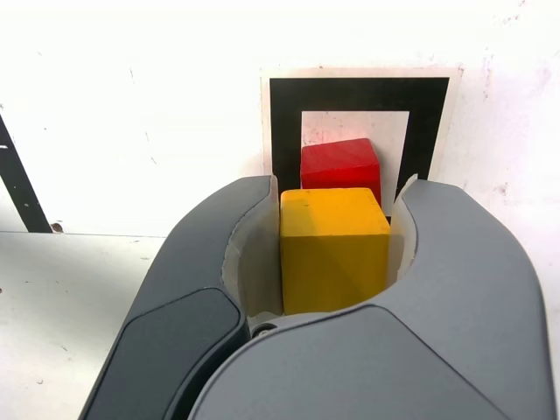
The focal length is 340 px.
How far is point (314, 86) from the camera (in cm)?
19.1
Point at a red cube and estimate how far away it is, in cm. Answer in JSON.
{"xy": [340, 163], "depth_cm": 17.8}
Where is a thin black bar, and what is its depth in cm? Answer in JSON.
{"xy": [17, 179], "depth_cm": 23.6}
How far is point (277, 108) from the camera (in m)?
0.198
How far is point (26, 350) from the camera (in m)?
0.335
